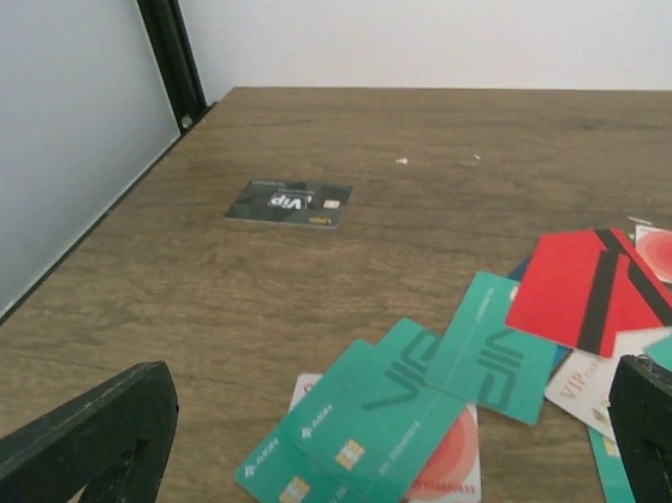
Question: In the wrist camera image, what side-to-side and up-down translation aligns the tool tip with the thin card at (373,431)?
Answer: 0.8 centimetres left / 10.1 centimetres down.

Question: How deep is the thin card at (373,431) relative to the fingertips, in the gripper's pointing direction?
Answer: Approximately 7.7 centimetres.

